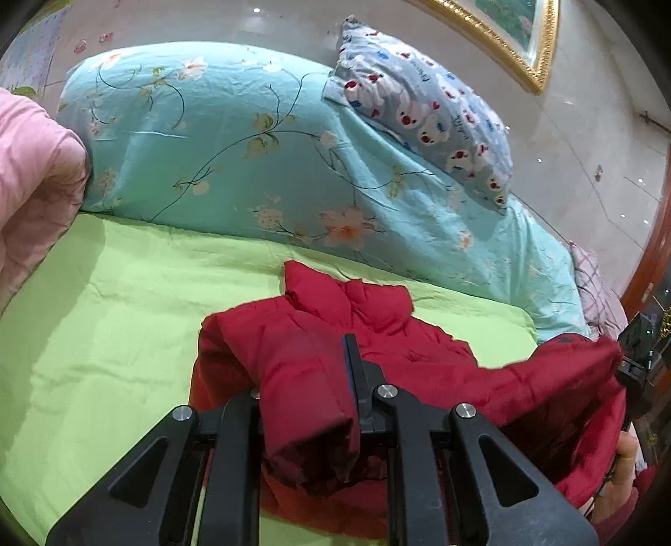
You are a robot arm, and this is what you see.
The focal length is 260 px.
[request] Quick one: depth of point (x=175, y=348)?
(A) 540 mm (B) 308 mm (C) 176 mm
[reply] (B)
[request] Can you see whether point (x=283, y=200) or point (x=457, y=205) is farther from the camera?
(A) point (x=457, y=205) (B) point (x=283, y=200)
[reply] (A)
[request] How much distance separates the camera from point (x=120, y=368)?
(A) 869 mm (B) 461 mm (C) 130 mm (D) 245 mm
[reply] (D)
